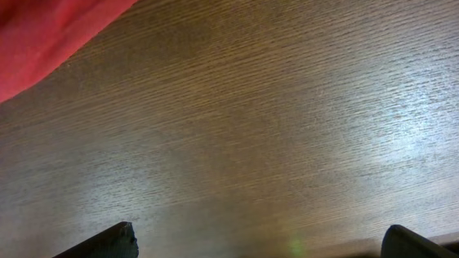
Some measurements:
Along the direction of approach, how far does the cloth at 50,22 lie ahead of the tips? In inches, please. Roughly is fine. About 4 inches along the axis.
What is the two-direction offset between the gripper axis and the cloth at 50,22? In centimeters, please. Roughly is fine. Aligning the claw with the cloth at 50,22 in the gripper frame takes 13 centimeters left and 7 centimeters up.
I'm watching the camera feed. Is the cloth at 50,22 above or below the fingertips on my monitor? The cloth at 50,22 appears above the fingertips in the picture.
